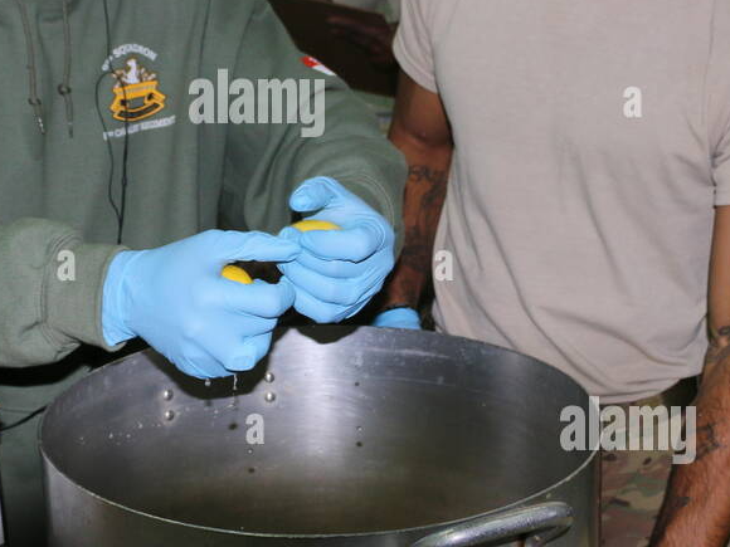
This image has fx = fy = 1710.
The blue nitrile glove seen at (198, 301) width? (Unit: m) Answer in a sentence.
It's about 0.13 m across.
